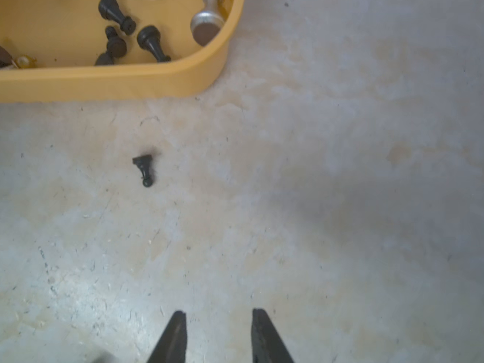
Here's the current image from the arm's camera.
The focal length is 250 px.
### Would a 20cm advance of the TCP along its approach vector fall short of the black pawn?
no

### Which way is the black pawn from the fingertips, left or right, and how far?
Relative to the jaws, the side-to-side position of the black pawn is 6.2cm to the left.

